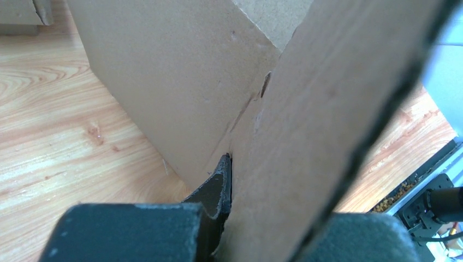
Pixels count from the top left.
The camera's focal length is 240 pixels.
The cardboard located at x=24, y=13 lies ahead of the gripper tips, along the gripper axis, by 16.6 cm.
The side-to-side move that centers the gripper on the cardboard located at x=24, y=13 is 21.7 cm left.
